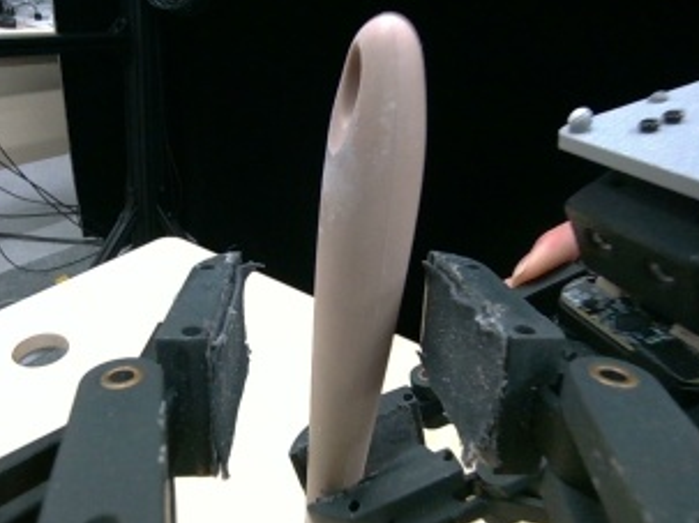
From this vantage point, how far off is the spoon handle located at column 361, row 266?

0.083 meters

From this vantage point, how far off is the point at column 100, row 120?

1.278 meters

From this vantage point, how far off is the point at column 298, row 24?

1.076 meters

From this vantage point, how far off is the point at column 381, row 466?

0.143 meters

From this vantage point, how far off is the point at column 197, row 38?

1.202 meters

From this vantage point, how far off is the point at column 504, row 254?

1.069 meters

